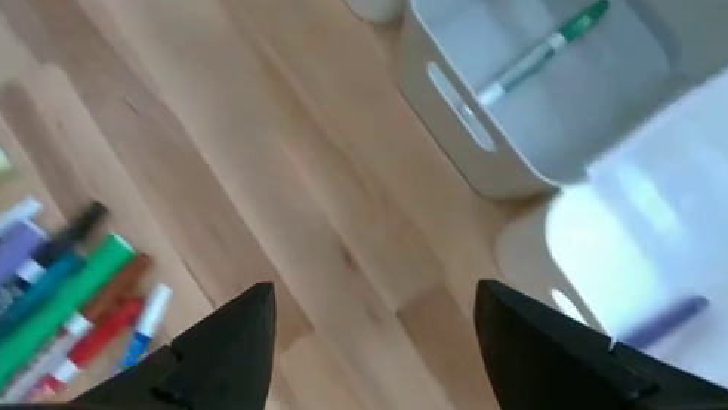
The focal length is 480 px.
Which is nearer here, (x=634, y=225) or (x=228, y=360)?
(x=228, y=360)

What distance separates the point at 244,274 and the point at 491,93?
0.20 m

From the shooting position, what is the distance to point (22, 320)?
0.25 metres

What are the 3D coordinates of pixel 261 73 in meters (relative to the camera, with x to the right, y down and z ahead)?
(-0.067, -0.085, 0.310)

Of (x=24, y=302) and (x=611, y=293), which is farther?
(x=611, y=293)

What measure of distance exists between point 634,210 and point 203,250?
0.921ft

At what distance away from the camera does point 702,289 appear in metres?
0.33

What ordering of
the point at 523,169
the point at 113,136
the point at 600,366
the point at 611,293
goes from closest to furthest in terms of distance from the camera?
the point at 600,366 → the point at 523,169 → the point at 113,136 → the point at 611,293

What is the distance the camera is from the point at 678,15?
1.098ft

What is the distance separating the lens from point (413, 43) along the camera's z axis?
0.27 metres

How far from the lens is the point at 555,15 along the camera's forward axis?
34.8 centimetres

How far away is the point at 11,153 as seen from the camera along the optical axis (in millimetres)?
275

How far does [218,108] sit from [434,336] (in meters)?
0.20

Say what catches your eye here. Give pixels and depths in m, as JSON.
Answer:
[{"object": "green marker", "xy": [542, 48], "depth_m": 0.336}, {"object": "table", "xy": [370, 351], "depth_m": 0.288}]

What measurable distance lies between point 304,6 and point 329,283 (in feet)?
0.61

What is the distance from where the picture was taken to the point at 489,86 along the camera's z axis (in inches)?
12.86

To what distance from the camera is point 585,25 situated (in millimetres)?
341

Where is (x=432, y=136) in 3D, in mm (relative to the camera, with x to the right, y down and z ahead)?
(44, -44, 320)
